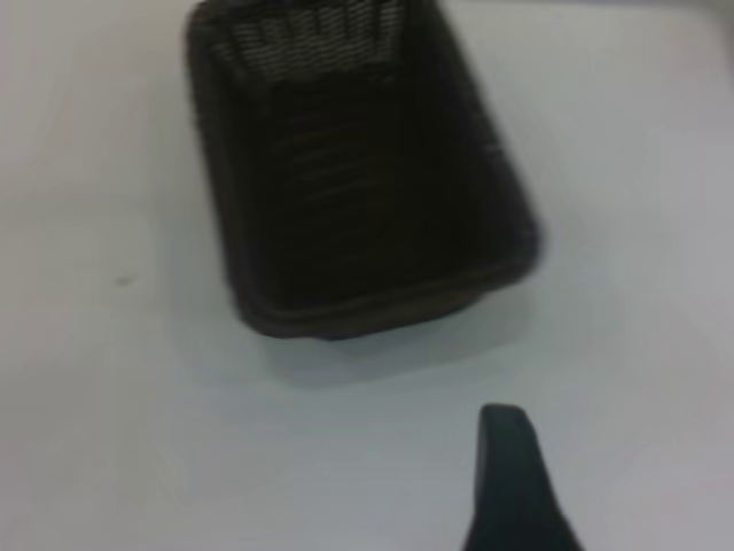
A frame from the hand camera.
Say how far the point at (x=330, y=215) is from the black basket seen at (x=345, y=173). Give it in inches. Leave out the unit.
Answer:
1.7
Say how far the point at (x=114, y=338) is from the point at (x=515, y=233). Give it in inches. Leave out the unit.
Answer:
11.7
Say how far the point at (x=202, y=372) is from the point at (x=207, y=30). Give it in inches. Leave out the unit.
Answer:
10.1
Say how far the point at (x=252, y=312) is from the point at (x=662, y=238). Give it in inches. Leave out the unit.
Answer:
13.1
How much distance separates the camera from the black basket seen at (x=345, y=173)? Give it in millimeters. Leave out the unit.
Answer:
575
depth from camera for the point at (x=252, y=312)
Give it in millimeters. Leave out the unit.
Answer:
406
